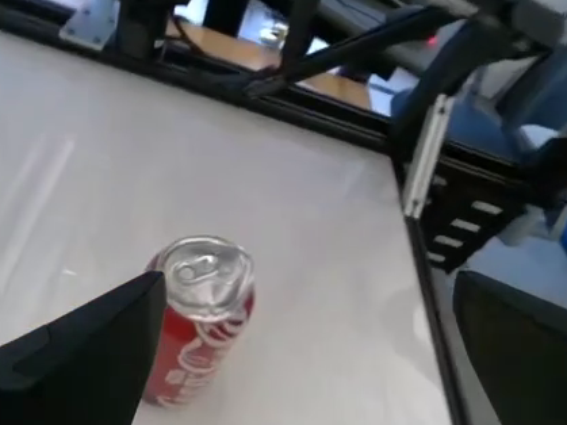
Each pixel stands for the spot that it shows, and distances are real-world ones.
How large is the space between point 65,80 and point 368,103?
42.9 cm

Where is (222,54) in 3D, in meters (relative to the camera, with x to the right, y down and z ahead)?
(-0.083, -0.214, 0.590)

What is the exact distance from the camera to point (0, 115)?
15.96 inches

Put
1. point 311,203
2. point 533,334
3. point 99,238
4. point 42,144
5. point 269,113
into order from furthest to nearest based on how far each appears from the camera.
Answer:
point 269,113 → point 311,203 → point 42,144 → point 99,238 → point 533,334

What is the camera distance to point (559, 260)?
2.169 metres

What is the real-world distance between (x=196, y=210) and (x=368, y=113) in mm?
328

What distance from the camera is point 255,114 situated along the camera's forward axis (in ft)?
1.835

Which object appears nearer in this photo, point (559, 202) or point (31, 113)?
point (31, 113)

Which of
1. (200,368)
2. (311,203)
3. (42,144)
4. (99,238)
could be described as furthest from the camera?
(311,203)

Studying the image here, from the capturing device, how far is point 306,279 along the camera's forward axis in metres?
0.417

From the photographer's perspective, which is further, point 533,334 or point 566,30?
point 566,30

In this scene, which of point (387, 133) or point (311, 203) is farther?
point (387, 133)

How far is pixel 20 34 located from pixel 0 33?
21 millimetres

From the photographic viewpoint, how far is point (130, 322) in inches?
3.30

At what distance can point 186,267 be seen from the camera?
0.730 feet

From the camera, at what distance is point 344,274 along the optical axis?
439 millimetres

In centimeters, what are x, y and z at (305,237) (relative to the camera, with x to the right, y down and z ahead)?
(2.1, 2.6, 45.2)

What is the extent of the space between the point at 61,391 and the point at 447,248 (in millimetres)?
737

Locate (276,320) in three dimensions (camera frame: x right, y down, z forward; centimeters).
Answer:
(-0.6, 9.2, 37.6)

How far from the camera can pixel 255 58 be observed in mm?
602

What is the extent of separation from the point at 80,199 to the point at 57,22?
0.279 m

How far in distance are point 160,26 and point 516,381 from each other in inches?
20.38

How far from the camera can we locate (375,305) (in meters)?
0.428
